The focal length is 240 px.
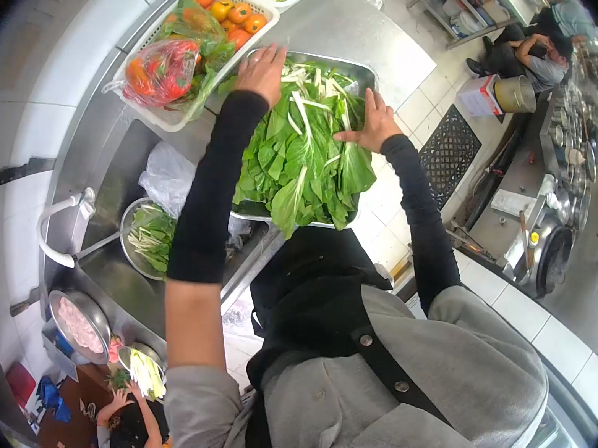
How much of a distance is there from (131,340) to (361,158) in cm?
105.3

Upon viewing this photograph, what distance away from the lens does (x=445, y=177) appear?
4.953ft

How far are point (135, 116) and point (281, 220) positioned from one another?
1.654 feet

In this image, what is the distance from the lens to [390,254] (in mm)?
1602

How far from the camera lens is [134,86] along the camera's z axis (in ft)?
1.02

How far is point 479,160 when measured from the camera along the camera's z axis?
1.50m

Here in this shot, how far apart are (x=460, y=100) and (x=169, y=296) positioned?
2.10m

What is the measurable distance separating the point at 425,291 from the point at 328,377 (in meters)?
0.26

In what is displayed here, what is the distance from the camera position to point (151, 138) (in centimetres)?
68.6

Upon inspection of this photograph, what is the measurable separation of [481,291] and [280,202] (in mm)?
1056

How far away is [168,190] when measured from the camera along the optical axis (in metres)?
0.66

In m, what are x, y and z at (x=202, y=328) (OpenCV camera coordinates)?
(-0.110, 0.119, 0.234)

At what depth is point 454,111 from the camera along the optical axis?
54.46 inches

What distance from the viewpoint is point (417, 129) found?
54.70 inches

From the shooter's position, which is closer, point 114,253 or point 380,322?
point 380,322

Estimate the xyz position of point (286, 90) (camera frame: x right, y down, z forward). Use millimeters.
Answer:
(-26, -273, 426)

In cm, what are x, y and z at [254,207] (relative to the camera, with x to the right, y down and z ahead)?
(-10.5, -3.8, 54.9)

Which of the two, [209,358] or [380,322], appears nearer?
[209,358]

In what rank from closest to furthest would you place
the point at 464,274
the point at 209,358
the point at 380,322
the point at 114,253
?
the point at 209,358, the point at 380,322, the point at 114,253, the point at 464,274

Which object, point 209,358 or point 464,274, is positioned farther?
point 464,274

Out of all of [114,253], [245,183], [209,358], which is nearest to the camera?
[209,358]

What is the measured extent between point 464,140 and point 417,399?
1.97 meters

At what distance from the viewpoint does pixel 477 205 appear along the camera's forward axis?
4.598 ft
